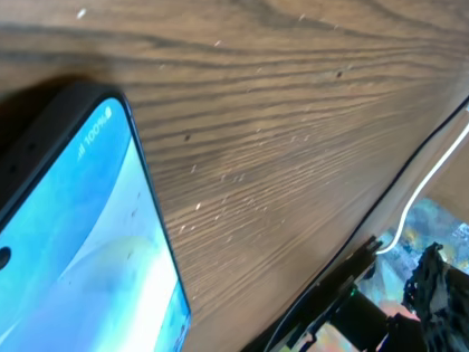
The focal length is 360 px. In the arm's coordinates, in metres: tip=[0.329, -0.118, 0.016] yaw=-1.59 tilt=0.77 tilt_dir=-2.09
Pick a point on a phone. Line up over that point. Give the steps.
Phone: pixel (59, 281)
Going straight down, the gripper lands at: (165, 222)
Error right in the picture ≈ -0.030 m
Error up in the picture ≈ 0.019 m (as if seen from straight overhead; perspective puts the point's pixel below the landing spot)
Picture right, in the arm's axes = (cos(yaw), sin(yaw)) = (cos(-1.59), sin(-1.59)) = (-0.019, -1.000)
Picture up, in the arm's axes = (-sin(yaw), cos(yaw)) = (1.000, -0.019)
Move = error right · picture right + error up · picture up = -0.030 · (-0.019, -1.000) + 0.019 · (1.000, -0.019) = (0.020, 0.030) m
Target = tip + move = (0.329, -0.118) + (0.020, 0.030) = (0.349, -0.088) m
Length of the move = √(0.020² + 0.030²) = 0.036 m
Already lined up (within 0.02 m)? 0.036 ≥ 0.02, so no
